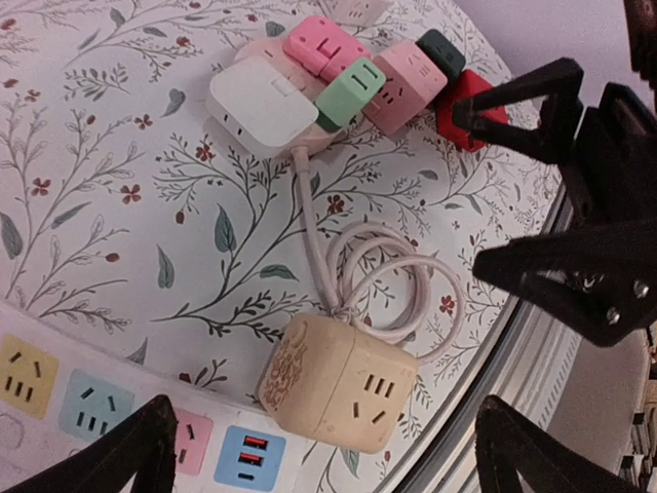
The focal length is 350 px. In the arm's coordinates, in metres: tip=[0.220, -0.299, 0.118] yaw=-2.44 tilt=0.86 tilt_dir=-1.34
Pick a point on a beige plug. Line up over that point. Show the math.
Beige plug: at (336, 385)
Spot straight below the gripper: (232, 382)
Offset right in the image ≈ 0.029 m
Offset up in the image ≈ 0.006 m
Image right, in the arm's axes = (cos(yaw), sin(yaw)) = (cos(-2.44), sin(-2.44)) = (-0.764, -0.645)
Image up, in the arm's axes = (-sin(yaw), cos(yaw)) = (0.645, -0.764)
Move = offset right * image right + offset up * image up = 0.029 * (-0.764, -0.645) + 0.006 * (0.645, -0.764) = (-0.018, -0.023) m
New position = tip + move = (0.220, -0.299) + (-0.018, -0.023) = (0.202, -0.322) m
Length of the move = sqrt((-0.018)^2 + (-0.023)^2) = 0.029 m
Lined up to begin with (within 0.02 m)? 0.029 >= 0.02, so no
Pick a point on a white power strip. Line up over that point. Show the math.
White power strip: at (67, 392)
Spot straight below the gripper: (232, 382)
Offset right in the image ≈ -0.094 m
Offset up in the image ≈ -0.010 m
Image right, in the arm's axes = (cos(yaw), sin(yaw)) = (cos(-2.44), sin(-2.44)) = (-0.764, -0.645)
Image up, in the arm's axes = (-sin(yaw), cos(yaw)) = (0.645, -0.764)
Move = offset right * image right + offset up * image up = -0.094 * (-0.764, -0.645) + (-0.010) * (0.645, -0.764) = (0.065, 0.068) m
New position = tip + move = (0.220, -0.299) + (0.065, 0.068) = (0.285, -0.231) m
Length of the move = sqrt(0.065^2 + 0.068^2) = 0.094 m
Lined up to begin with (within 0.02 m)? 0.094 >= 0.02, so no
